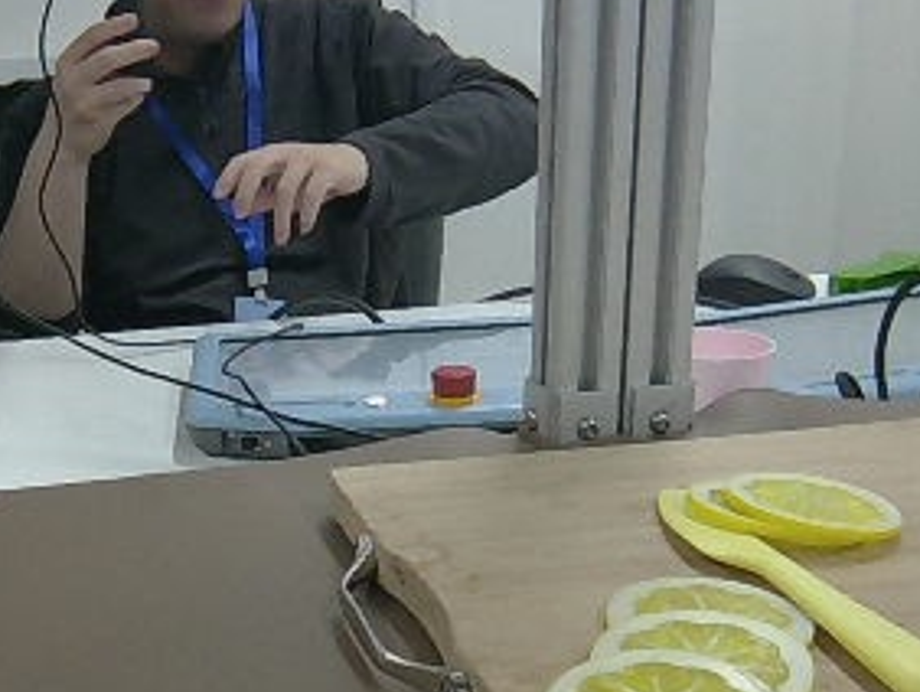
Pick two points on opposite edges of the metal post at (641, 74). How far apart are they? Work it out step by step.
Real span ≈ 6.4 cm
Opposite edges: (546, 71), (705, 77)
Apparent span = sqrt((705 - 546)^2 + (77 - 71)^2) = 159 px
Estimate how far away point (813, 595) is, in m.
0.44
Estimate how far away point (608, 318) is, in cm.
62.3
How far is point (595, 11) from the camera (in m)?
0.58
